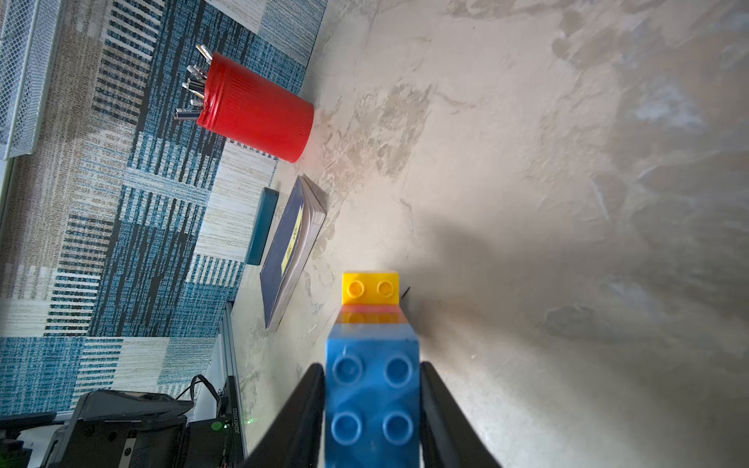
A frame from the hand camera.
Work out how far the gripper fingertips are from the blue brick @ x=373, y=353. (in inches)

0.8

